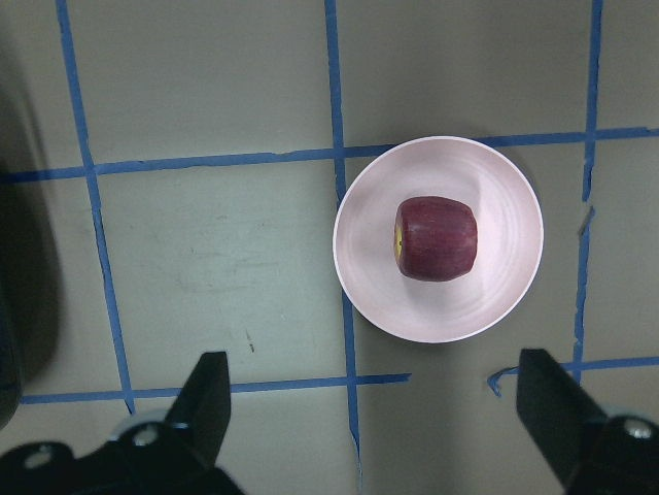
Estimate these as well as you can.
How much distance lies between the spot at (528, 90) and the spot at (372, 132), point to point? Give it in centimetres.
The distance is about 15.1 cm.
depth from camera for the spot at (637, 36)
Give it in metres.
Roughly 0.439 m from the viewpoint.
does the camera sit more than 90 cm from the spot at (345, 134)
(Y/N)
N
